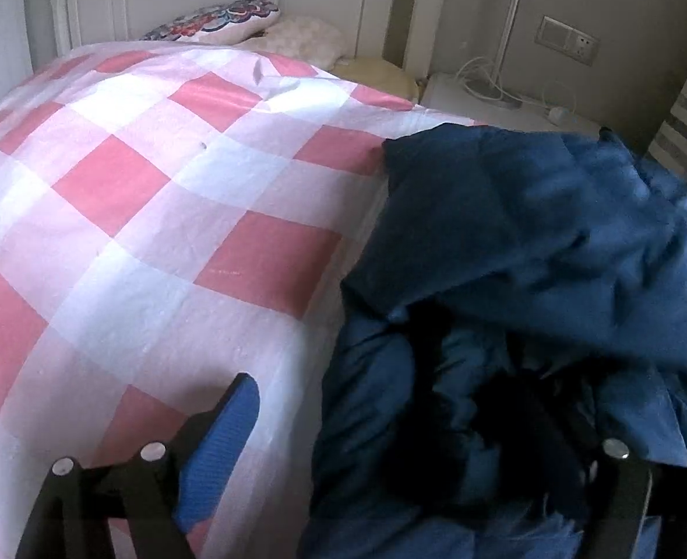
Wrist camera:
Query: closest to cam between the white nightstand located at (452,98) and the spot at pixel (543,297)?
Result: spot at pixel (543,297)
Query: How far is the spot at pixel (452,279) from where the picture was taken (cm)? Round it. Leave out the unit.
Result: 11
Query: At which pixel can you see the wall socket, and how far away, in cm?
Result: (569,39), 63 cm
Query: The spot at pixel (587,330) is how far from the camera (cm)? Round it. Leave out the unit.
Result: 9
Query: Where in the image can you see a large navy quilted jacket?
Result: (589,272)
